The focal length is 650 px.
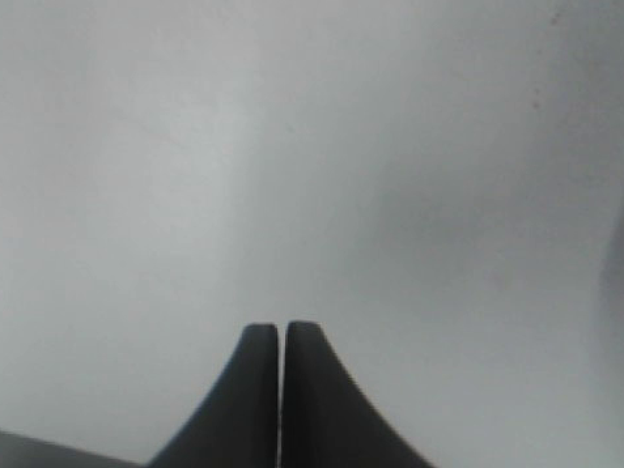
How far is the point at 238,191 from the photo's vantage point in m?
0.187

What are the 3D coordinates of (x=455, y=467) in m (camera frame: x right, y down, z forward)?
(0.043, 0.070, 0.203)

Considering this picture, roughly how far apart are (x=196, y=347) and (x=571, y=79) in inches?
5.09

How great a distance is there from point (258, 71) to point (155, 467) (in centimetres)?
12.6

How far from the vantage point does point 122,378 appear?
0.206m

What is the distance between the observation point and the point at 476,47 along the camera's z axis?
0.171m

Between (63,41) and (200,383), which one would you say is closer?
(63,41)

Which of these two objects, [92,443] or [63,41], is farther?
[92,443]

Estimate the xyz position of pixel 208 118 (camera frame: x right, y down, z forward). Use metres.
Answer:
(-0.029, -0.033, 0.182)

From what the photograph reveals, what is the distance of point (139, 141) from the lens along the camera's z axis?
0.186 meters

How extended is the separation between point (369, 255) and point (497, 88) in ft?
0.186

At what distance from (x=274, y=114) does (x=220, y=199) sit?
0.029m

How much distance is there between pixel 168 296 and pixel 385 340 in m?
0.066

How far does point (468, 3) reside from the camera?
0.553 feet

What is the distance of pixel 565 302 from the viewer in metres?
0.186

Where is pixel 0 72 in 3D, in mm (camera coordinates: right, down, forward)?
(-90, -47, 184)

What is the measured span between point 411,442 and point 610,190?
9.2 cm

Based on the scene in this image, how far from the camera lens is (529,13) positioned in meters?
0.168

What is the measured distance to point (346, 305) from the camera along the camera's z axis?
0.193 metres

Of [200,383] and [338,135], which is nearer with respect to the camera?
[338,135]

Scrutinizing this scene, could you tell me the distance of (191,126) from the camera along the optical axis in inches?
7.21
